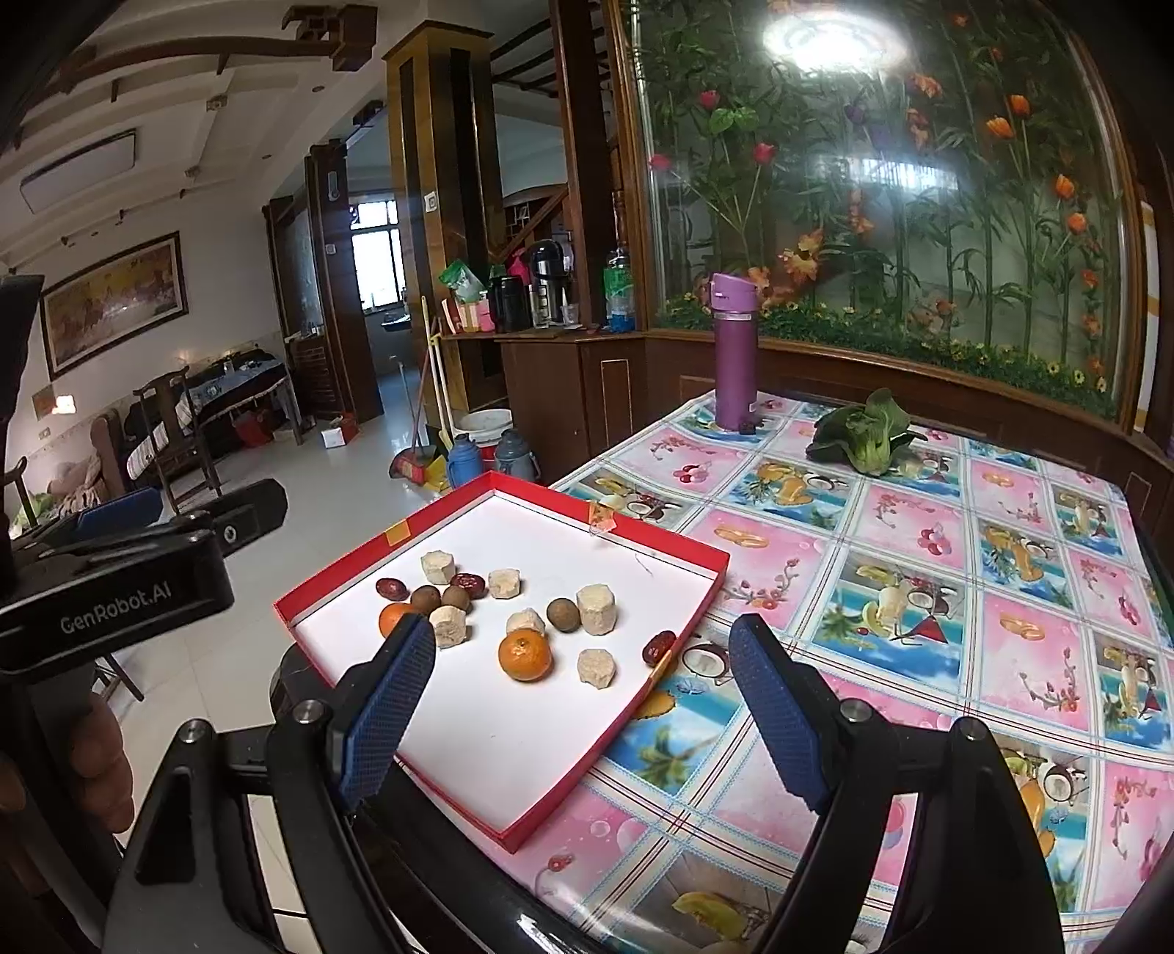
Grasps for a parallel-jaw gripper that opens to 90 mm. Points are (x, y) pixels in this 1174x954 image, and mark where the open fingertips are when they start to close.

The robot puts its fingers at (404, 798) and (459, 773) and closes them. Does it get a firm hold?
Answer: Yes

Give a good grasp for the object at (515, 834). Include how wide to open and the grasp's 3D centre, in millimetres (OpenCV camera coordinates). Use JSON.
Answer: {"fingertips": [[615, 696], [650, 732]], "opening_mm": 32, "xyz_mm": [29, 125, 238]}

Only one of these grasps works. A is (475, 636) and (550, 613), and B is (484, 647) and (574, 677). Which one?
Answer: B

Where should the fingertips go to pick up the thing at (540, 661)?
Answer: [[485, 660], [566, 647]]

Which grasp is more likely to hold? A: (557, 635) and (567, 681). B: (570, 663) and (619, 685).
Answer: B

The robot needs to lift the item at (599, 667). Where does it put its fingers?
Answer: [[591, 705], [602, 641]]

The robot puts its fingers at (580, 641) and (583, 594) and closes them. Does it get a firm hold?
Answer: Yes

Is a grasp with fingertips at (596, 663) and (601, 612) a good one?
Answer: No

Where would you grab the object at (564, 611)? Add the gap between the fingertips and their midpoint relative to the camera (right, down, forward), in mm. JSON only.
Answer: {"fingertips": [[525, 605], [643, 628]], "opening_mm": 86, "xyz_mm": [1, 85, 309]}

